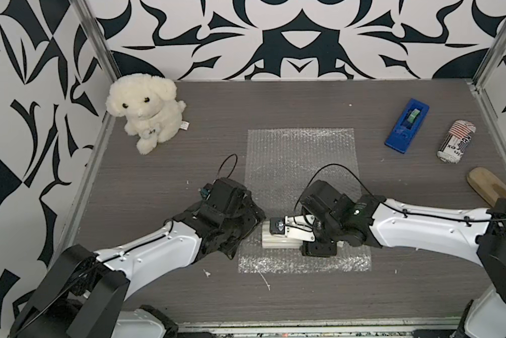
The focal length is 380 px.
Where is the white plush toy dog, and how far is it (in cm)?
(149, 105), 94.5 cm
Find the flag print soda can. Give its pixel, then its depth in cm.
(452, 147), 102.9 cm
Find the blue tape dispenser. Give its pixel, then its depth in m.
(407, 126), 1.055 m
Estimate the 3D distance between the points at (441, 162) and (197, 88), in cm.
77.0
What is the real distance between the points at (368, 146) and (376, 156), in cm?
3.7
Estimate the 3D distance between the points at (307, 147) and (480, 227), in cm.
60.4
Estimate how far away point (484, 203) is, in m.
0.966
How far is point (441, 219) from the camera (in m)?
0.536
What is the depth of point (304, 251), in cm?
78.1
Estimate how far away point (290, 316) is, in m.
0.808
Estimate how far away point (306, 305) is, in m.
0.817
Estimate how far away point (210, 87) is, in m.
1.249
